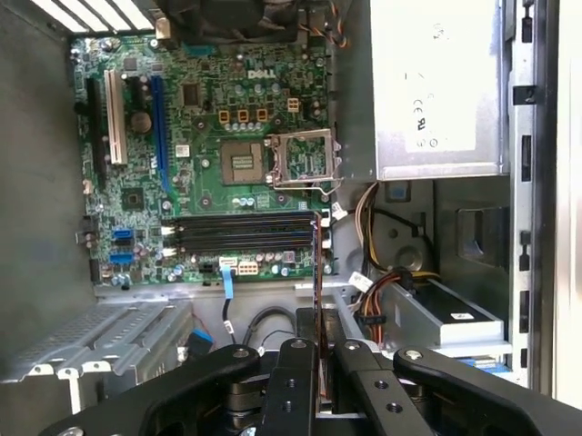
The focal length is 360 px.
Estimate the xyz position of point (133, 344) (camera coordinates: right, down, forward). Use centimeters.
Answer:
(-11.6, 9.0, 26.1)

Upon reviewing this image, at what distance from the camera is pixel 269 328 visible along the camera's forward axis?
0.386 metres

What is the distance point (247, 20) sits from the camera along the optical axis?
0.261 metres

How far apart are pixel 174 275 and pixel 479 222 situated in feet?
0.918

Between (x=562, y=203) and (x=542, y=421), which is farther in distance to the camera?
(x=562, y=203)

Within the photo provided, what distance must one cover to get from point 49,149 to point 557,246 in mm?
388

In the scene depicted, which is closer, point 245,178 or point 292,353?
point 292,353

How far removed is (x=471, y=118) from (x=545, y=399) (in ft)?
0.574

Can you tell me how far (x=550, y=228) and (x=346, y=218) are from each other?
0.621ft

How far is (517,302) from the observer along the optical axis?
0.217 metres

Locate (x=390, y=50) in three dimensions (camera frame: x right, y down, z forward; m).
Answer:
(0.058, -0.101, 0.210)

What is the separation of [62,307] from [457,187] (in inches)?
14.46

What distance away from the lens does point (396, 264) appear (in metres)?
0.379

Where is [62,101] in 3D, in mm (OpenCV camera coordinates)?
(-214, -113, 331)

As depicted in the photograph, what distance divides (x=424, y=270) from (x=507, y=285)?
0.157 meters

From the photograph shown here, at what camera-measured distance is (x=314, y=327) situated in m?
0.147

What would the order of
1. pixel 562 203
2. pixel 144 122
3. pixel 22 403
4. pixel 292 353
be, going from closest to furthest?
pixel 292 353 → pixel 562 203 → pixel 22 403 → pixel 144 122

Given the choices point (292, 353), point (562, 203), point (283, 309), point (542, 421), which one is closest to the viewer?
point (542, 421)

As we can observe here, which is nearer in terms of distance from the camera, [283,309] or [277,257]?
[277,257]

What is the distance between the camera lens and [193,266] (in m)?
0.364

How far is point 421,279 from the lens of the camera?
0.337 meters

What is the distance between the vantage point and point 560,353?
0.702 feet

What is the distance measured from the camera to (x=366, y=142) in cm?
24.0
